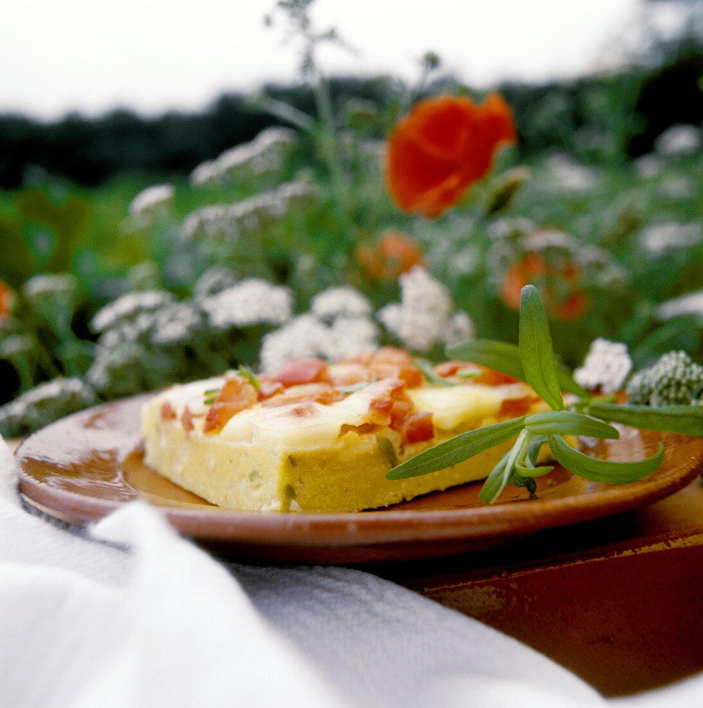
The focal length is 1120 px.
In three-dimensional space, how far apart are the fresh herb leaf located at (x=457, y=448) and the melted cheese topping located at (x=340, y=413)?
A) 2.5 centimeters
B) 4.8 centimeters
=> B
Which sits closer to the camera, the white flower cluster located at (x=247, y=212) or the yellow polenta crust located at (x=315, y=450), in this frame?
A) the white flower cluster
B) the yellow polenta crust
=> B
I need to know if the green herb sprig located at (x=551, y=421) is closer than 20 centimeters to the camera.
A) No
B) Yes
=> A
